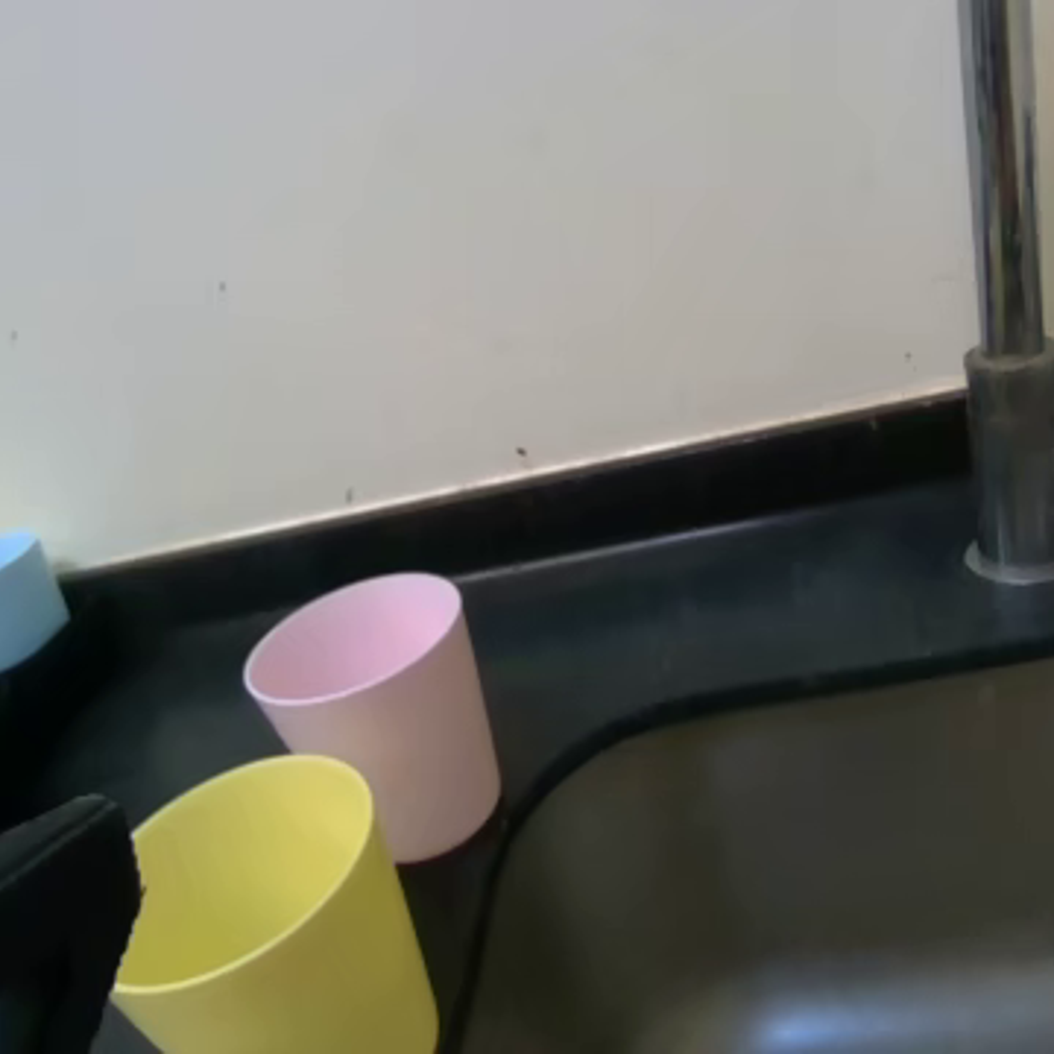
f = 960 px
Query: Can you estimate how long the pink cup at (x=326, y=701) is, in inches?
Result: 3.9in
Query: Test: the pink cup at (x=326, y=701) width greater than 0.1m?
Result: no
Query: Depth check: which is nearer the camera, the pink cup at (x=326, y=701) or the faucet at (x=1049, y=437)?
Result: the pink cup
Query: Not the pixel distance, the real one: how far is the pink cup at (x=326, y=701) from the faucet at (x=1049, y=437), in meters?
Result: 0.280m
